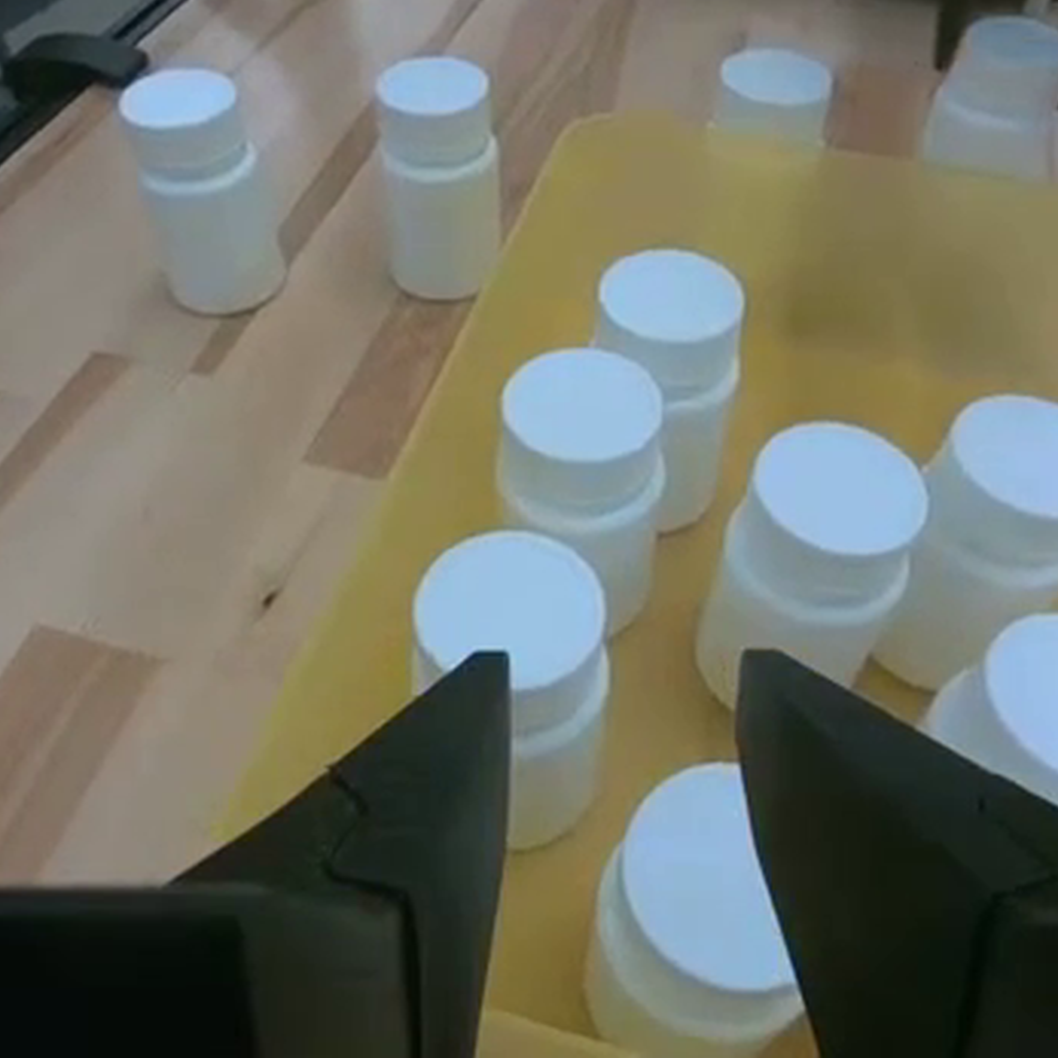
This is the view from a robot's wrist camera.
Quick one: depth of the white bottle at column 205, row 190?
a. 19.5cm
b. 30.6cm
b
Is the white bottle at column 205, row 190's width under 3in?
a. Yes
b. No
a
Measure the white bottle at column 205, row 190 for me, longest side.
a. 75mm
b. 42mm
a
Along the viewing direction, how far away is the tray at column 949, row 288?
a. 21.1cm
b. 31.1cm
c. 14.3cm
b
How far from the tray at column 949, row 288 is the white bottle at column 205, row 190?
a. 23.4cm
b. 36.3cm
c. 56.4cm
a
